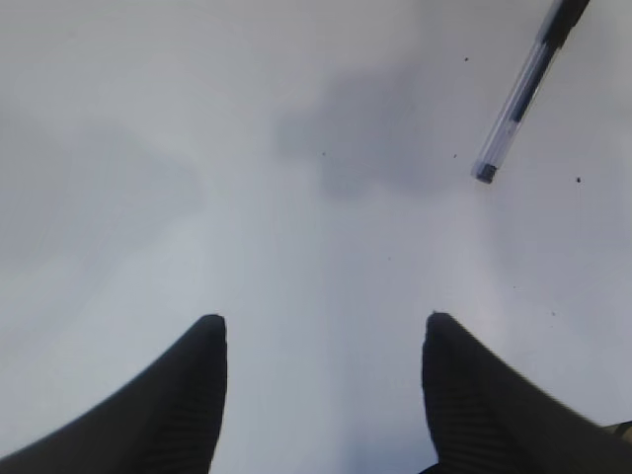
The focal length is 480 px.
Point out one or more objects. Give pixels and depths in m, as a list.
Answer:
- bare white bench (248, 197): 0.257 m

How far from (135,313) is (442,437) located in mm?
192

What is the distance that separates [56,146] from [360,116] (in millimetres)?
156

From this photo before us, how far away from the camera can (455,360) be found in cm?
9.4

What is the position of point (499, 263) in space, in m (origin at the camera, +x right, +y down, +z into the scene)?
(0.103, 0.024, 0.275)

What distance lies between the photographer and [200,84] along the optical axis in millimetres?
251

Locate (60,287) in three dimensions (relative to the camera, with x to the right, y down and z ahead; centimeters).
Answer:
(-13.0, 3.4, 24.9)

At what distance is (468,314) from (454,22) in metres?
0.161

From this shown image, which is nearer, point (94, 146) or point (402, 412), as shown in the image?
point (94, 146)

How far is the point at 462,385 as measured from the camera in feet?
0.300

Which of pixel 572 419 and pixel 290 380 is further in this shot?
pixel 290 380

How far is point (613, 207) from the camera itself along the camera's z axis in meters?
0.281

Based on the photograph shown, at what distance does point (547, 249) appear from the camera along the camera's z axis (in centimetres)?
27.8

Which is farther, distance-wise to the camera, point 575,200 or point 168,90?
point 575,200

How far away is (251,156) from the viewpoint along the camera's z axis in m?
0.256

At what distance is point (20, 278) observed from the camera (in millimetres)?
246

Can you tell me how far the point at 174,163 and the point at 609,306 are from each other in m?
0.258

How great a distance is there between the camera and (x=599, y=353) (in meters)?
0.285
